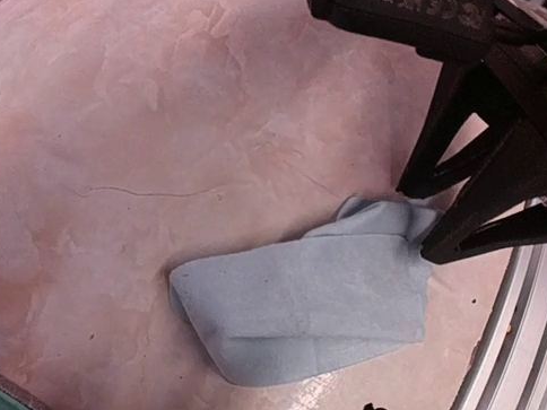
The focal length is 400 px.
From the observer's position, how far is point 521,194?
0.402 feet

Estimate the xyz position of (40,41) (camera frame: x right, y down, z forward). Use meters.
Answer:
(-0.126, -0.091, 0.180)

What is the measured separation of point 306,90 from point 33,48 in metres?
0.15

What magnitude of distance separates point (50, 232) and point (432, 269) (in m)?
0.18

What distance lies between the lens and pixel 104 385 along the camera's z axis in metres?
0.14

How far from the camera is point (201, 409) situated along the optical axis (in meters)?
0.14

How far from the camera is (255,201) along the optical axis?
178mm

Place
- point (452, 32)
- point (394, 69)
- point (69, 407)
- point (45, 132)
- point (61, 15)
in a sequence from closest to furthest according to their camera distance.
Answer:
point (452, 32), point (69, 407), point (45, 132), point (61, 15), point (394, 69)

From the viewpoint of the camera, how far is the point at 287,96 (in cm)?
19.9

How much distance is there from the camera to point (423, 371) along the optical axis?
170 millimetres

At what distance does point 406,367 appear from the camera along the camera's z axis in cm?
16.9

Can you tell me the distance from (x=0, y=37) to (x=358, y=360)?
0.828 ft

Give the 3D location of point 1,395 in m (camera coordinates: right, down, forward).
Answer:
(-0.104, 0.071, 0.115)

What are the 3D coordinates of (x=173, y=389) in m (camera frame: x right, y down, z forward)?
(-0.040, 0.074, 0.145)

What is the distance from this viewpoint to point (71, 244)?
0.506 ft

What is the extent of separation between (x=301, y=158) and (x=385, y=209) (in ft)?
0.15

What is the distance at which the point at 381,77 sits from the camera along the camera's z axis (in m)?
0.22

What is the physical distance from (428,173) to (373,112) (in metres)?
0.06

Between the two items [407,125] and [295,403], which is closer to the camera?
[295,403]

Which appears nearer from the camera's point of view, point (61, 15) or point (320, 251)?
point (320, 251)

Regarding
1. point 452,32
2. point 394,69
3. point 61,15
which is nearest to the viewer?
point 452,32

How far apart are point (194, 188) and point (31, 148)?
0.08 m

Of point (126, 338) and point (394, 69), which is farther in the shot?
point (394, 69)
